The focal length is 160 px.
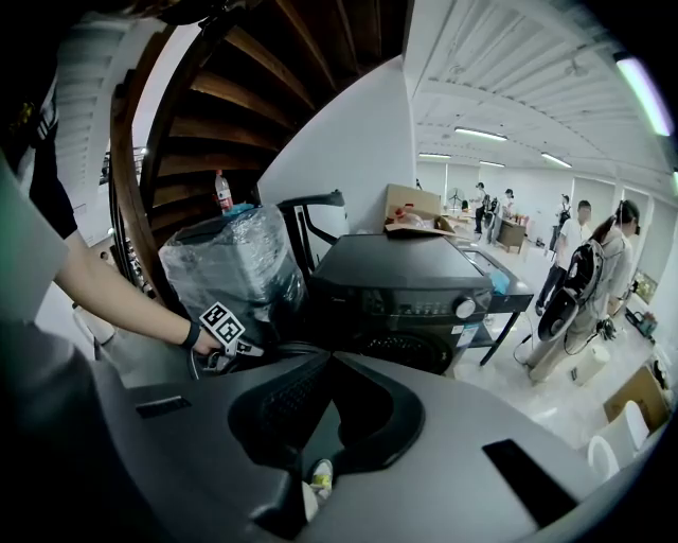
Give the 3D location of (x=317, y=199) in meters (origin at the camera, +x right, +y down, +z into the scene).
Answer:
(-0.145, -0.572, 1.187)

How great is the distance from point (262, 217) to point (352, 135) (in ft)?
4.30

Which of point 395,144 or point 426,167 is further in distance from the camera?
point 426,167

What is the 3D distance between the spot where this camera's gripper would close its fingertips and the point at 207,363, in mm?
416

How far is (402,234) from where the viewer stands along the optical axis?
2.753ft

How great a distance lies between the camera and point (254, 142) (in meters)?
1.02

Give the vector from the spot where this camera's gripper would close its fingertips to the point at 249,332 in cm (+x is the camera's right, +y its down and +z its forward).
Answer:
(-42.4, 24.4, 61.2)

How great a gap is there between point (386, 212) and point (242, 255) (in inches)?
42.99

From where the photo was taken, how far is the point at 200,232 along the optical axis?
54.1 cm

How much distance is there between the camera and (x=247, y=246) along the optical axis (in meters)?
0.60

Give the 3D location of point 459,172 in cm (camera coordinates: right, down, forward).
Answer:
(429.2, -350.3, 422.1)

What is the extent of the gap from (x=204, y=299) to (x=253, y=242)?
0.38 metres

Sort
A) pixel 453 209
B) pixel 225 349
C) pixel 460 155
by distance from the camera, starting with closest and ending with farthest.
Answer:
1. pixel 225 349
2. pixel 460 155
3. pixel 453 209

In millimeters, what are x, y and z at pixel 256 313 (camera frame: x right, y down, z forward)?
(-372, 190, 700)

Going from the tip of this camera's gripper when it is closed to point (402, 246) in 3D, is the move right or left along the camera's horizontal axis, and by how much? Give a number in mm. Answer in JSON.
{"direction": "right", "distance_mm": 303}

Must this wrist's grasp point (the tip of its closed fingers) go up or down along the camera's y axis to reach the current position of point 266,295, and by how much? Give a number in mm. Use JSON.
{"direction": "down", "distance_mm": 52}

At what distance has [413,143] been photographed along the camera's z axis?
1226 millimetres

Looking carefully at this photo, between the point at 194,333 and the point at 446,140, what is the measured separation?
5.77 meters

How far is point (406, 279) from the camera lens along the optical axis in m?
0.45

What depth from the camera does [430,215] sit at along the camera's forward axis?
1.33 m

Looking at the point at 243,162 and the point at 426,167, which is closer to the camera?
the point at 243,162

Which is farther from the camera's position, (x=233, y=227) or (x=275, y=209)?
(x=275, y=209)

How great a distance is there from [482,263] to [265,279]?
1591 mm

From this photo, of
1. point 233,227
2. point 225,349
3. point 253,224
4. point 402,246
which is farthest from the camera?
point 402,246

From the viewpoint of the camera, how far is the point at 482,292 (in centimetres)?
36.9

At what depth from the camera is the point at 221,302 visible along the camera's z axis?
2.105ft

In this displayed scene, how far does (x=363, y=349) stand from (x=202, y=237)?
0.79m
